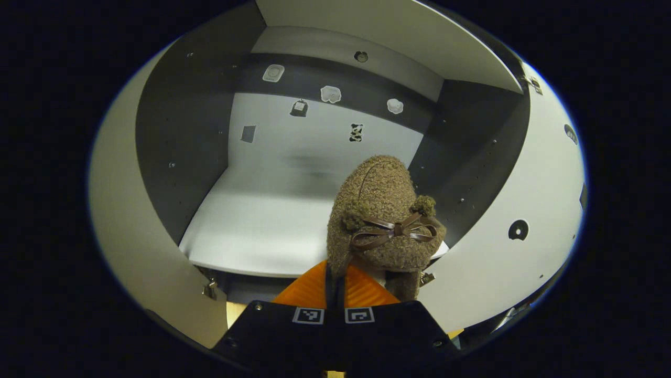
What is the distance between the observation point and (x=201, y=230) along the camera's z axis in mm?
177

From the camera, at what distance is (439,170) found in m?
0.347

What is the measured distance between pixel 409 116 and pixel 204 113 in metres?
0.419

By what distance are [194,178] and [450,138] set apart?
0.513 meters

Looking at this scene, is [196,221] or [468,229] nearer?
[196,221]

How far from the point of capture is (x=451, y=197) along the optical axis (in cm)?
30.9

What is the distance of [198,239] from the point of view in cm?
16.5

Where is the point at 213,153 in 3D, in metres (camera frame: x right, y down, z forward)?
(-0.223, -0.080, 0.240)

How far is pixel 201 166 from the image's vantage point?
0.201 meters

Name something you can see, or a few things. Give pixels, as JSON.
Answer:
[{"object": "fuzzy brown slipper", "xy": [385, 220]}, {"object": "white shelf", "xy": [251, 236]}]

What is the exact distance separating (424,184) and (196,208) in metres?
0.496

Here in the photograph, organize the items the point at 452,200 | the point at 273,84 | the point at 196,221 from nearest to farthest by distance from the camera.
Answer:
the point at 196,221, the point at 273,84, the point at 452,200

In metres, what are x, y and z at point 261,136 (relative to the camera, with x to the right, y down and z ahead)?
(-0.156, -0.133, 0.311)

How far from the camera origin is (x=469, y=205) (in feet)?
0.848

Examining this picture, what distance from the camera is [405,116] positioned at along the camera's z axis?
34.0cm

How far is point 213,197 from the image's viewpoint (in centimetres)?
23.5

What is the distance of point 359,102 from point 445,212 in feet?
1.085

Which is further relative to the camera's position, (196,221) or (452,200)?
(452,200)
